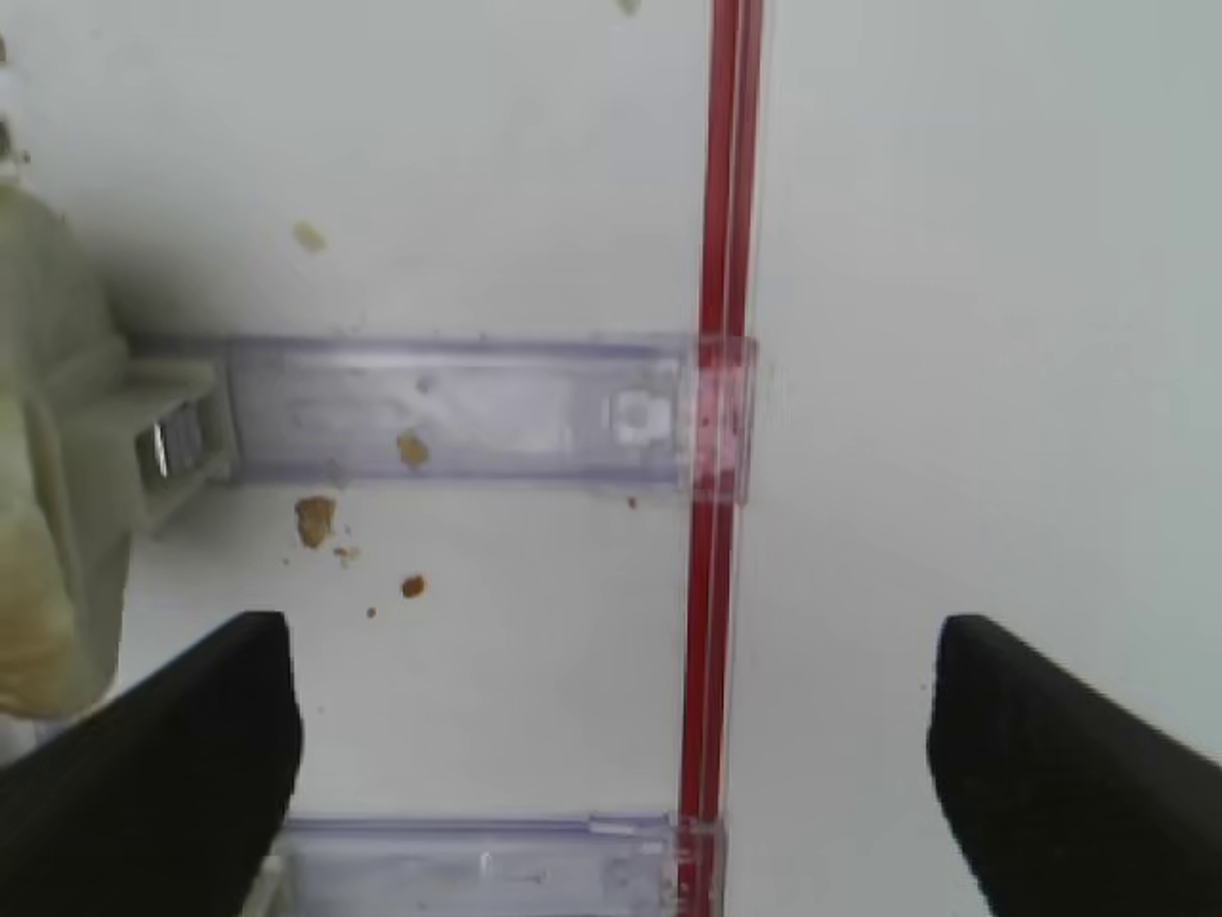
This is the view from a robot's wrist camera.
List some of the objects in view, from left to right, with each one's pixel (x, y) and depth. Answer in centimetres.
1. beige plastic object: [98, 444], 16.7 cm
2. brown crumb: [306, 234], 20.2 cm
3. brown crumb: [314, 514], 22.3 cm
4. brown crumb: [415, 453], 21.8 cm
5. clear plastic strip: [598, 866], 25.7 cm
6. clear plastic strip: [634, 415], 21.5 cm
7. red strip: [711, 644], 23.5 cm

